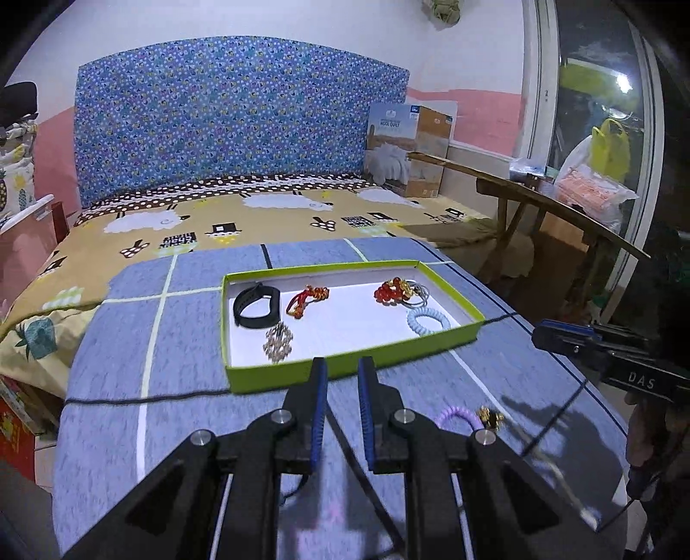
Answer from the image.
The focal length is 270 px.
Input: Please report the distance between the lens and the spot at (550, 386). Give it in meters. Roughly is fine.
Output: 0.23 m.
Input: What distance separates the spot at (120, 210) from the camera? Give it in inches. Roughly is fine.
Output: 31 in.
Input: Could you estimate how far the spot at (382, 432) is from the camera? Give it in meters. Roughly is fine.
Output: 0.07 m.
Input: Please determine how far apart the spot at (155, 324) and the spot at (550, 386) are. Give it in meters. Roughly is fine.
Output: 0.47 m.
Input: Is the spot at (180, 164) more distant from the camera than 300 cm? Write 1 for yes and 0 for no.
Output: 0
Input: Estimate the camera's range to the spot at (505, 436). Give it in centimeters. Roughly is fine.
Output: 18 cm.
